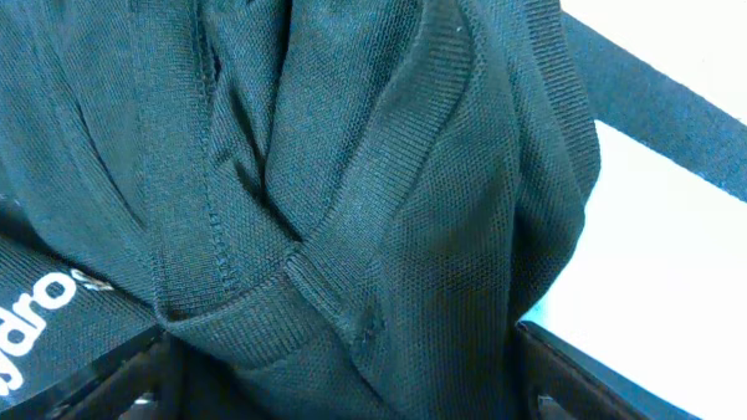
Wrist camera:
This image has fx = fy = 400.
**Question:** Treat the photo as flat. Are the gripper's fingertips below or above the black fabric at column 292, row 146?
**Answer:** below

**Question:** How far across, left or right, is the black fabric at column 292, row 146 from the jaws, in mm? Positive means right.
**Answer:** -12

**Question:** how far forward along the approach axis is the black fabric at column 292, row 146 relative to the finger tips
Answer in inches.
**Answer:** 0.8

